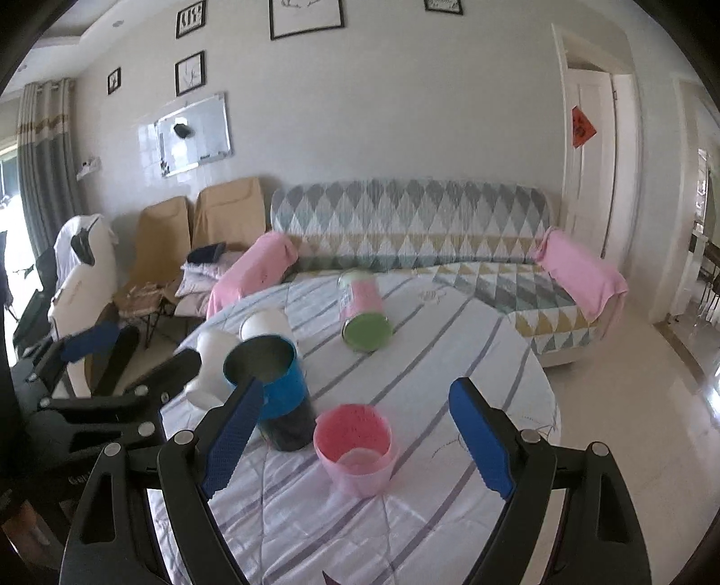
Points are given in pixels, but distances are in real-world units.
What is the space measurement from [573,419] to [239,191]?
2.069m

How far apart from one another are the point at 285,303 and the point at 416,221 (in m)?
1.018

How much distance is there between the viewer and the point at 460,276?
4.055ft

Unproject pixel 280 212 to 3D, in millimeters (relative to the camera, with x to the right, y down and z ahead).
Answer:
(-387, -496, 1346)

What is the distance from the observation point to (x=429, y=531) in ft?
0.543

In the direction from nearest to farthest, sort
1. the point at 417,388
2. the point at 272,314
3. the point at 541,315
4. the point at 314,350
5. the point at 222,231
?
1. the point at 417,388
2. the point at 272,314
3. the point at 314,350
4. the point at 541,315
5. the point at 222,231

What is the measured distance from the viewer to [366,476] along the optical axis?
174mm

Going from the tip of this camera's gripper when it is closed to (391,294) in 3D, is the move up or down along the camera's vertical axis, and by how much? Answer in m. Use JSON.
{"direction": "up", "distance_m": 0.060}

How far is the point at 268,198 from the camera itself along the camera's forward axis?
1.469m

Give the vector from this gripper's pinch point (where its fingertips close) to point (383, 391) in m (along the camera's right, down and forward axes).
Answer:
(0.032, 0.059, 0.179)

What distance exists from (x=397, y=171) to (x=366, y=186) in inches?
8.27

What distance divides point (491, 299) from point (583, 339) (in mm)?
497

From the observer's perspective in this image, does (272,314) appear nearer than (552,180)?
Yes

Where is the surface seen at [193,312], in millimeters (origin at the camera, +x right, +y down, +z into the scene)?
(-795, 23, 1204)

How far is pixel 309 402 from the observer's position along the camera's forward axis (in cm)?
24.5

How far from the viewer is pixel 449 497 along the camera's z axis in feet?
0.622

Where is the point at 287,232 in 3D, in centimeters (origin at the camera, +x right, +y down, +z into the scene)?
(-34.2, -38.8, 135.6)

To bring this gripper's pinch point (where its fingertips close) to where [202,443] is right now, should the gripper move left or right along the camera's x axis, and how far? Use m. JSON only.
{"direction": "left", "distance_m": 0.047}

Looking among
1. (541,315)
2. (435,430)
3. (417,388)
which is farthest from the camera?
(541,315)

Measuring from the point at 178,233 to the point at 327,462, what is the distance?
182.7 centimetres

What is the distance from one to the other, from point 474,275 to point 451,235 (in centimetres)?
23.9

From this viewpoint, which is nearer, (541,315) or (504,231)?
(541,315)

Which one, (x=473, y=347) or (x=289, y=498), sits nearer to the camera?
(x=289, y=498)

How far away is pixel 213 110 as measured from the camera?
46.22 inches

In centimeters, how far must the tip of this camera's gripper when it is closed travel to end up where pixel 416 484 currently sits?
15.3

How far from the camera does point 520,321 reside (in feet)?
3.067

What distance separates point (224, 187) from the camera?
1410 mm
